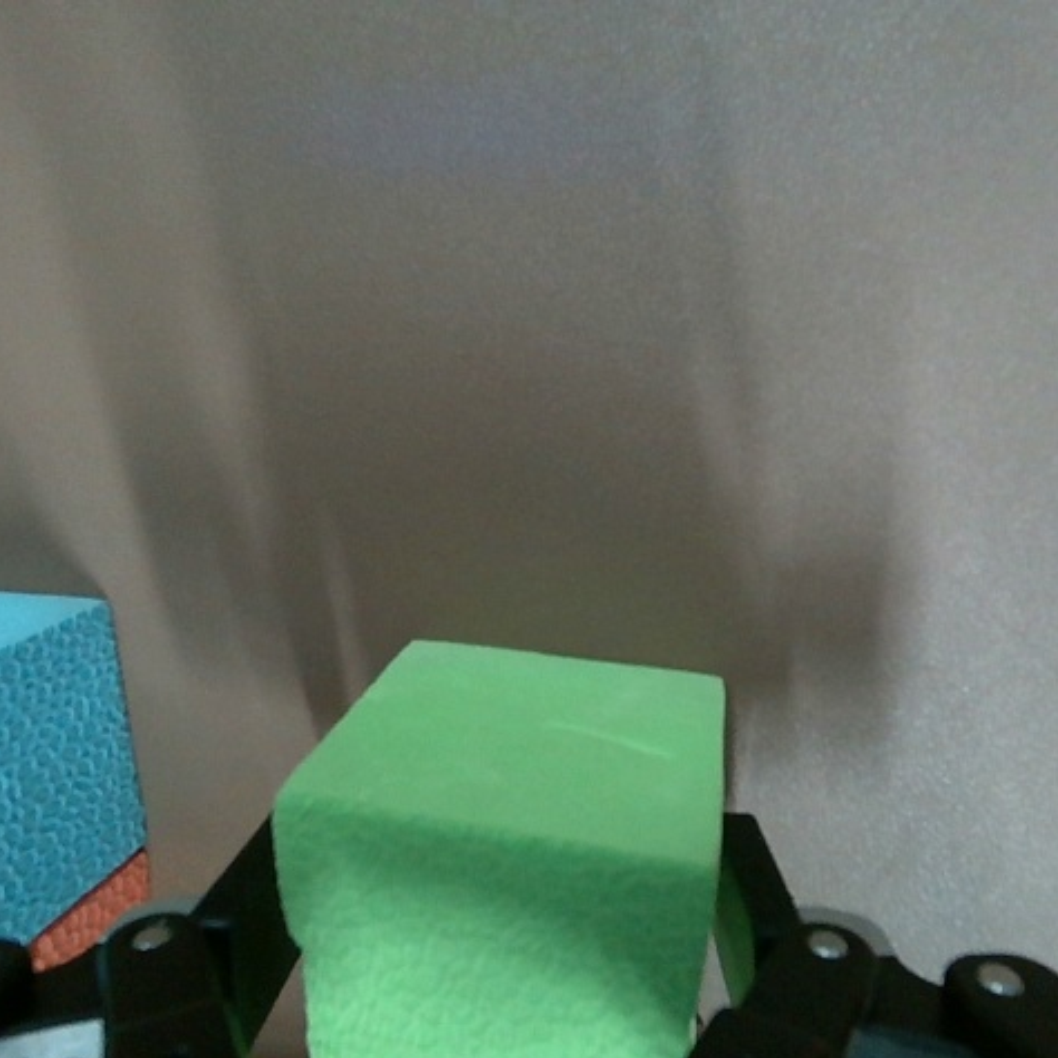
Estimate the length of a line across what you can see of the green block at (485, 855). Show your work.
Real size ~ 6.0 cm
Opposite edges: (277, 855), (717, 855)
Size in pixels = 717 - 277 = 440 px
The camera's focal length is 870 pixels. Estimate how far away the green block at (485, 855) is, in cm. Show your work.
Distance = focal length * real size / size in pixels = 870 * 6.0 / 440 = 11.9 cm
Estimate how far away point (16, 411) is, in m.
0.175
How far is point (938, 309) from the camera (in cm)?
13.6
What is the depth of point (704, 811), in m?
0.120
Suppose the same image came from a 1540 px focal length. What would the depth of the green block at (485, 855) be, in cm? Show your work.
Distance = focal length * real size / size in pixels = 1540 * 6.0 / 440 = 21.0 cm
